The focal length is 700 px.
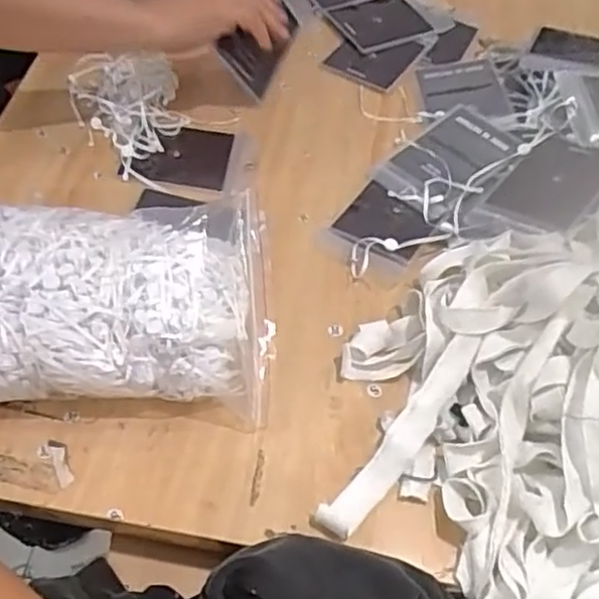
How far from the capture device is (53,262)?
0.474 meters

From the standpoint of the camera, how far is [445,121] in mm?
708

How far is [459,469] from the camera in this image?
48.4cm

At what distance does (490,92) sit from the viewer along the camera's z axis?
757mm

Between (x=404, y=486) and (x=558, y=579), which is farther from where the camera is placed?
(x=404, y=486)

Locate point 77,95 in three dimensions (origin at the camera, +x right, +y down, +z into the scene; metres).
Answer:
(-0.218, -0.199, 0.695)

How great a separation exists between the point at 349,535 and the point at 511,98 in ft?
1.636

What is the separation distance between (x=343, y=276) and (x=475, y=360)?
0.468ft

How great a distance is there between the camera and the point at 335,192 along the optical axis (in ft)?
2.166

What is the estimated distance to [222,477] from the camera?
0.476 meters

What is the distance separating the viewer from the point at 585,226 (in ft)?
1.916

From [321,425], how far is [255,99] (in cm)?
37.3

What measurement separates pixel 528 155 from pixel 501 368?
253 mm

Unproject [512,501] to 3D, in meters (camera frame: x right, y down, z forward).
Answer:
(0.140, 0.133, 0.453)

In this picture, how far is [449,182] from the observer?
0.652 m

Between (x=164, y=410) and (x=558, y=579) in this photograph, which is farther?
(x=164, y=410)

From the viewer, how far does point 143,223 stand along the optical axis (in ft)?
1.682

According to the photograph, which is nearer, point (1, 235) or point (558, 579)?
point (558, 579)

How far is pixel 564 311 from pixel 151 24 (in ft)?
1.371

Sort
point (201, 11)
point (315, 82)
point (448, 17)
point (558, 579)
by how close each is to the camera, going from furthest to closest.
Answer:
1. point (448, 17)
2. point (315, 82)
3. point (201, 11)
4. point (558, 579)

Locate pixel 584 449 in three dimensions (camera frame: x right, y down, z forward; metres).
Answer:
(0.178, 0.095, 0.436)

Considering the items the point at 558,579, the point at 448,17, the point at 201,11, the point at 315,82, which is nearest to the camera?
the point at 558,579

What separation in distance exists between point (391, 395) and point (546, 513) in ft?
0.474
